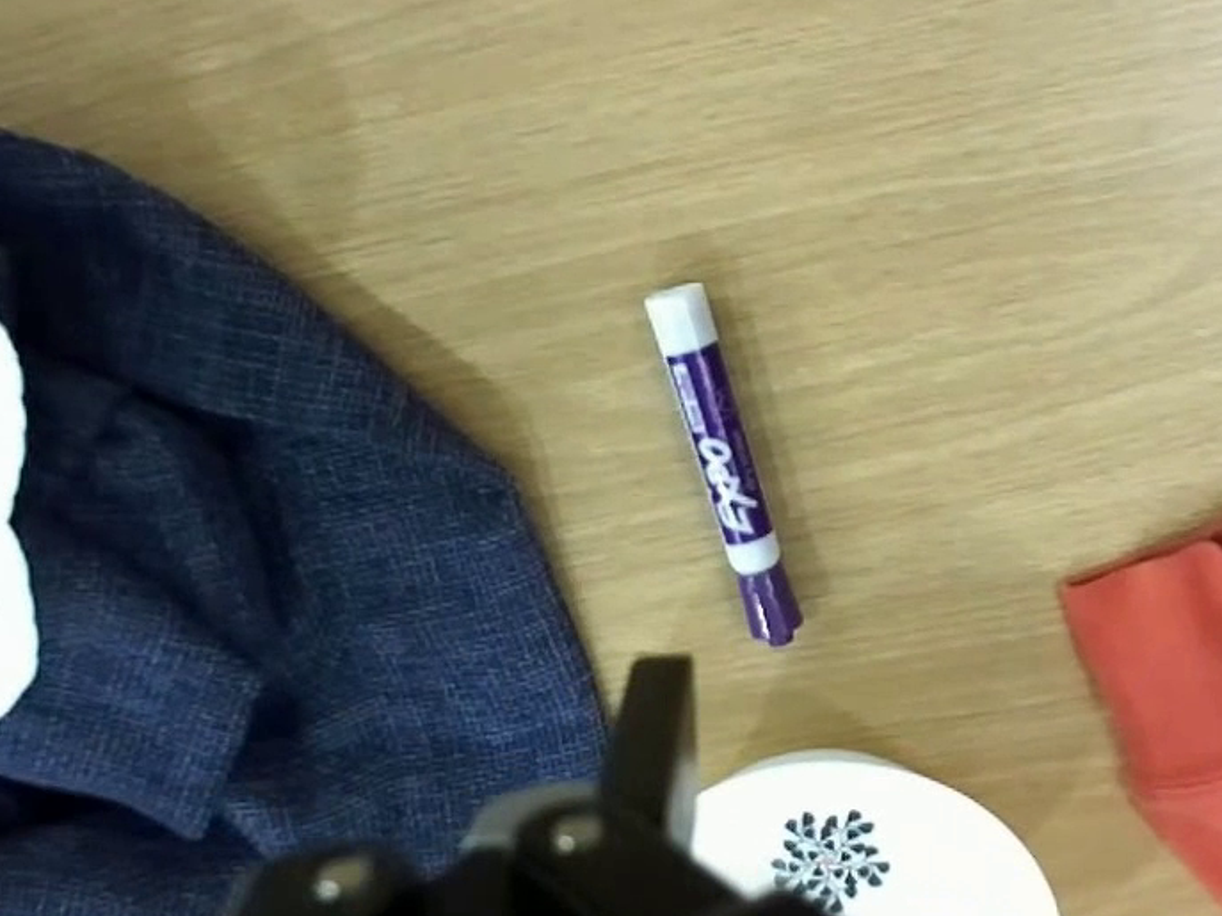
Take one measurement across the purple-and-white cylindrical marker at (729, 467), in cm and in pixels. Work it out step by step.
Physical size ≈ 12.0 cm
Edges: (671, 287), (786, 642)
Size in pixels = √((786 - 671)² + (642 - 287)²) = 373 px
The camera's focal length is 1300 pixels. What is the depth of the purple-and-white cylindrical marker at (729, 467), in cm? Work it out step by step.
Depth = focal length · physical size / size in pixels = 1300 · 12.0 / 373 = 41.8 cm
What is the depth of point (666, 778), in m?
0.128
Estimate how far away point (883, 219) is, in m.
0.396
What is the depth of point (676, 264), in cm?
40.2
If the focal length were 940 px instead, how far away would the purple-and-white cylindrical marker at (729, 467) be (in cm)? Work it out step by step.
Depth = focal length · physical size / size in pixels = 940 · 12.0 / 373 = 30.2 cm
